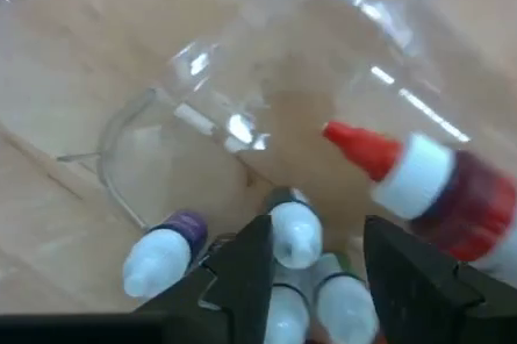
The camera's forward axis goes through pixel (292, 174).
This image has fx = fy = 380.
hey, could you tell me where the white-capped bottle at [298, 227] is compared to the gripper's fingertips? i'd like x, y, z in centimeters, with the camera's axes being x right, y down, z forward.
[-0.8, -0.2, 0.5]

